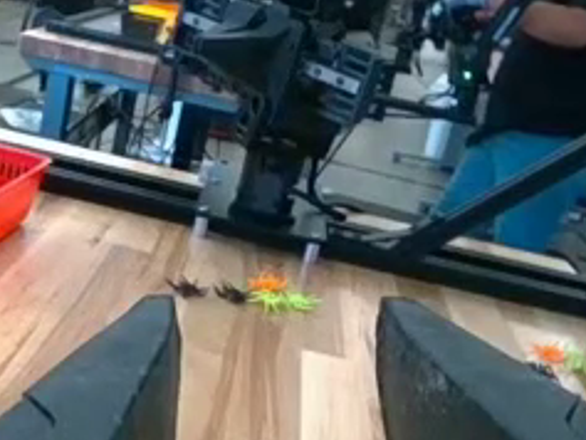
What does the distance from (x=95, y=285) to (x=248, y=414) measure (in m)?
0.180

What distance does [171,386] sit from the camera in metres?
0.093

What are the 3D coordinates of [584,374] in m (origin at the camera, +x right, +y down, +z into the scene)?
(0.230, 0.123, 0.668)

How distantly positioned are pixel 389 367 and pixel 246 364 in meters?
0.446

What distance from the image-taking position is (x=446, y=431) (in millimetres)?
85

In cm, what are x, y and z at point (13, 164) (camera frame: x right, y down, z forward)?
(-24.0, -4.8, 66.7)

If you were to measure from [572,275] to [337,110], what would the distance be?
36.9 cm

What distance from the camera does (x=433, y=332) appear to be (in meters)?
0.093

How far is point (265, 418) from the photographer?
1.574 ft

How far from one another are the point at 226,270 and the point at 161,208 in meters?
0.123

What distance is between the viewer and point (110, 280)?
24.07 inches

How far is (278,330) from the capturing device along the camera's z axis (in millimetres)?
600

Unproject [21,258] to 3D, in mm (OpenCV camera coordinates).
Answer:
(-212, 30, 605)

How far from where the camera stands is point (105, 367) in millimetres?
79

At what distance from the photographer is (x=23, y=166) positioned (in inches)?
26.21

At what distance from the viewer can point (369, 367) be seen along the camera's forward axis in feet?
1.903
